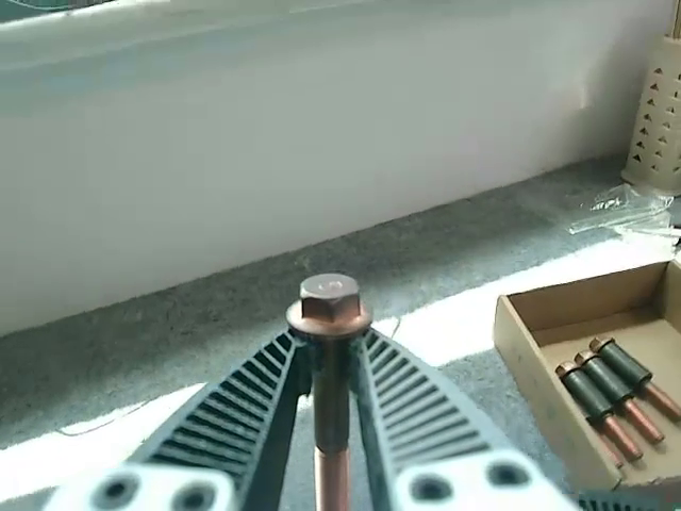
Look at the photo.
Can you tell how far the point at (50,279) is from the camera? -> ~46.0 centimetres
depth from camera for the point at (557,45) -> ~51.6 centimetres
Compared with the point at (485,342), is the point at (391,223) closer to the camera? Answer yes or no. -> no
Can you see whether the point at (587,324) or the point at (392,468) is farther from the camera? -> the point at (587,324)
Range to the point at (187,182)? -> ~45.6 centimetres
